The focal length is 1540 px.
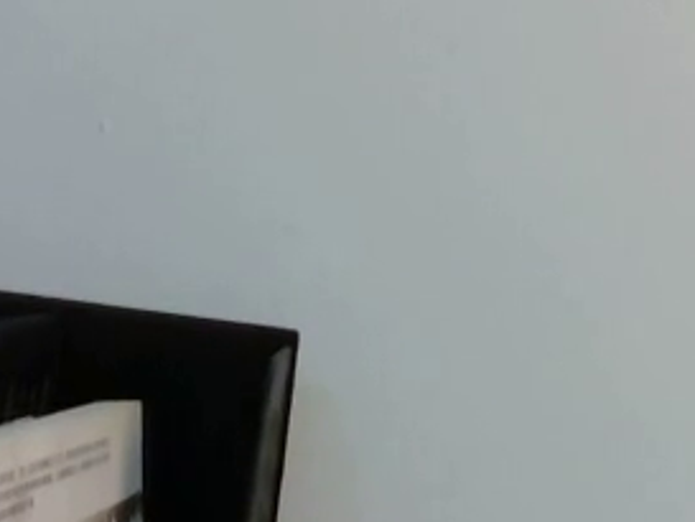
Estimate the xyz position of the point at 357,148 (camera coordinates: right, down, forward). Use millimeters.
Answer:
(4, -41, 575)

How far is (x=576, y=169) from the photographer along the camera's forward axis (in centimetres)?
57.0

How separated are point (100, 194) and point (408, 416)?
140mm

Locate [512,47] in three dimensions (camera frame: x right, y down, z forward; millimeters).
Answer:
(60, -77, 568)

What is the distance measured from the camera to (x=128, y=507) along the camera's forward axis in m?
0.497

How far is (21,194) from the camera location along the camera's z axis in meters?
0.581

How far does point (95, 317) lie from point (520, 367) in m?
0.157

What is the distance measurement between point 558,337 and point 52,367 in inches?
7.31

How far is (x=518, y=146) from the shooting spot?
0.571 meters

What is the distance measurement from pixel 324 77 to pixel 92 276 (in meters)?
0.113

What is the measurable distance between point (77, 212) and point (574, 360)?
192 millimetres

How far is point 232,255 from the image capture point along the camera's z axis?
579 mm

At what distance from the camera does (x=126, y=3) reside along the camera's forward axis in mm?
577

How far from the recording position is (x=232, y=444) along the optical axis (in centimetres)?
53.0

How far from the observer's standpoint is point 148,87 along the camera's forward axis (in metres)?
0.578

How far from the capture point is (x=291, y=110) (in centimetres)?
57.5

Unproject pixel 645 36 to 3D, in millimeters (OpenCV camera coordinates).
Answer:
(107, -80, 564)
